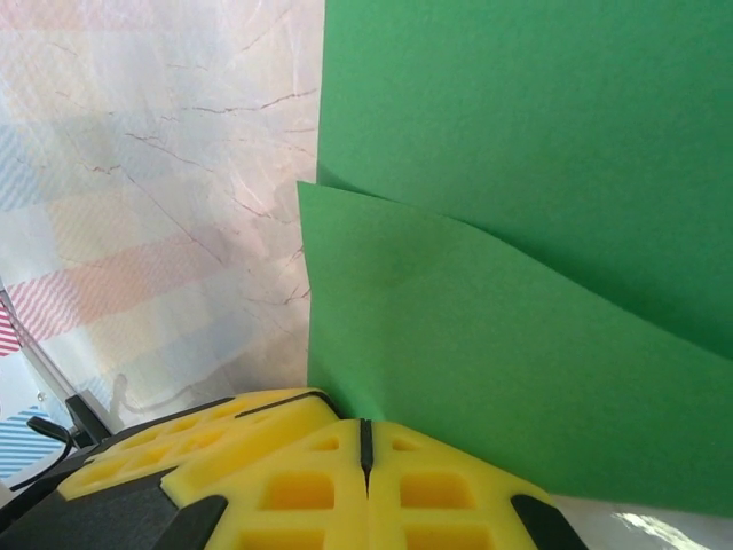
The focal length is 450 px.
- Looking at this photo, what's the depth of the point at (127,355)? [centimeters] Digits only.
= 23.7
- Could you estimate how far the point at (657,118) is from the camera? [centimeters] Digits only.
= 5.1
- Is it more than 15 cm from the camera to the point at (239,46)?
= no
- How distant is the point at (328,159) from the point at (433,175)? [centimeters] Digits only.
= 2.4
